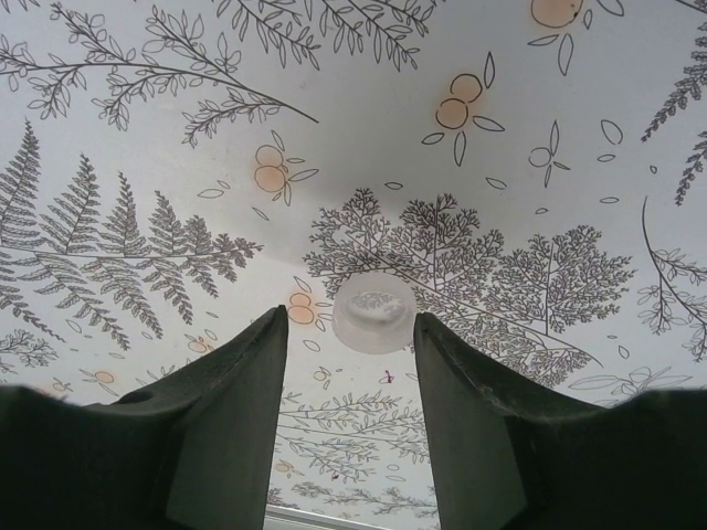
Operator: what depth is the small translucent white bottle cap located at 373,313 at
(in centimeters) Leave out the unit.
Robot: 17.5
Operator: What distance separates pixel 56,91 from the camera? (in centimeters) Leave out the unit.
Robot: 13.2
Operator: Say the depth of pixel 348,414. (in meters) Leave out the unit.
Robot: 0.214
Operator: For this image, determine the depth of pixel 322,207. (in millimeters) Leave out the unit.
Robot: 150
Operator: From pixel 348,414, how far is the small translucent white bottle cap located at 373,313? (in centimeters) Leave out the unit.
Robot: 6.8
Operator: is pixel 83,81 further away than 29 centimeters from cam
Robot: no
